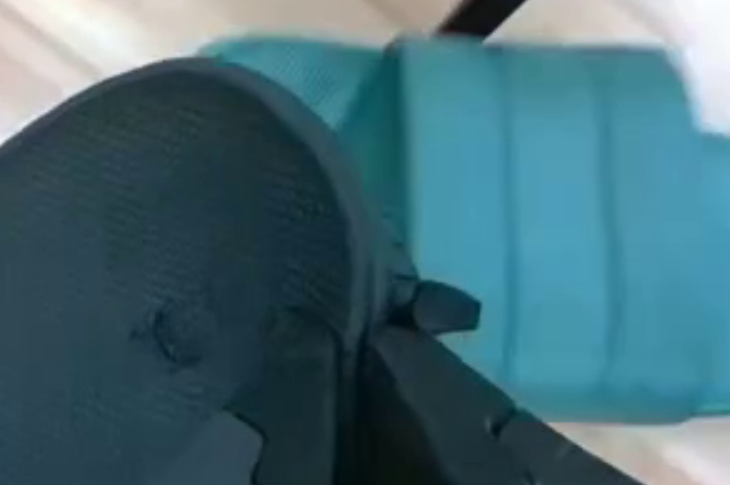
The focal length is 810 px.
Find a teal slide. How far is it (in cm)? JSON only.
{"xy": [716, 276], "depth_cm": 19.5}
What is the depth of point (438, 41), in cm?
20.9
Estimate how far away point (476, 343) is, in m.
0.187
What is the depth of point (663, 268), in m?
0.192
